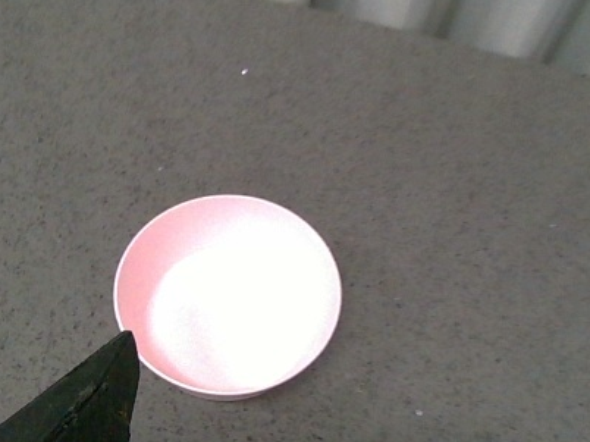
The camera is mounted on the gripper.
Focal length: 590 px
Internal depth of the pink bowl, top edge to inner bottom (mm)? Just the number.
42
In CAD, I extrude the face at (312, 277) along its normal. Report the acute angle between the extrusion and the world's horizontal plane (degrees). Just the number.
23
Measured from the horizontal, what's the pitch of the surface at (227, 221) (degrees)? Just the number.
69
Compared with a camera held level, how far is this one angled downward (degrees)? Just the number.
54
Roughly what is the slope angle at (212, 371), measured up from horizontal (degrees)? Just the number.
4
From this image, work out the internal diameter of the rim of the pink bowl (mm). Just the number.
113
